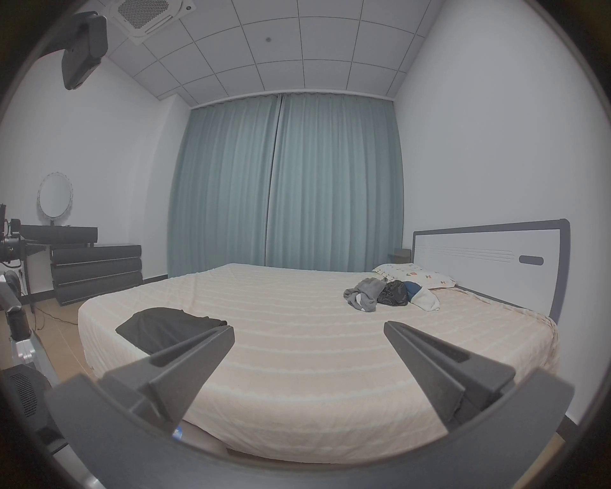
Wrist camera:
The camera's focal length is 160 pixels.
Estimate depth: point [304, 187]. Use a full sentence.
Seen from the camera, point [304, 187] lies at a depth of 1.90 meters.
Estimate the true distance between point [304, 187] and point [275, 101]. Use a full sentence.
Going straight from point [304, 187] to point [275, 101] covers 1.48 meters.
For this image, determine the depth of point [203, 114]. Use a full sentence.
The depth of point [203, 114] is 1.99 meters.
